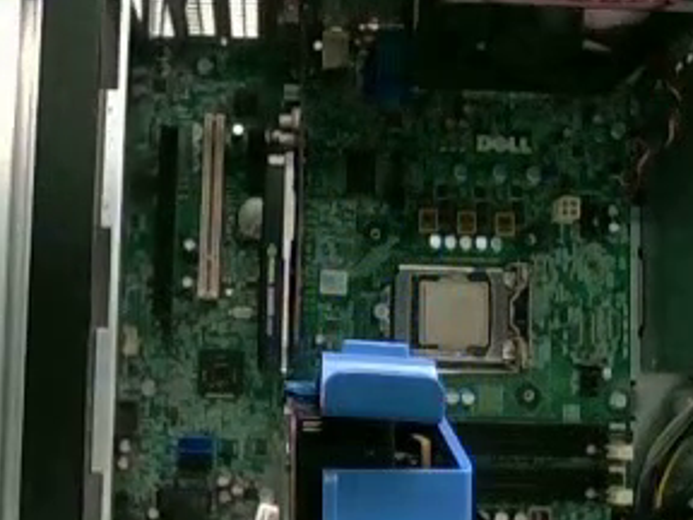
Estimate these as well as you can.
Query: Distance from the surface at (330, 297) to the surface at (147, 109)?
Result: ~124 mm
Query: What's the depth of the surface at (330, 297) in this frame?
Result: ~451 mm
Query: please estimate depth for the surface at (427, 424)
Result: ~137 mm
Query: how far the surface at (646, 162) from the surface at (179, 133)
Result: ~225 mm
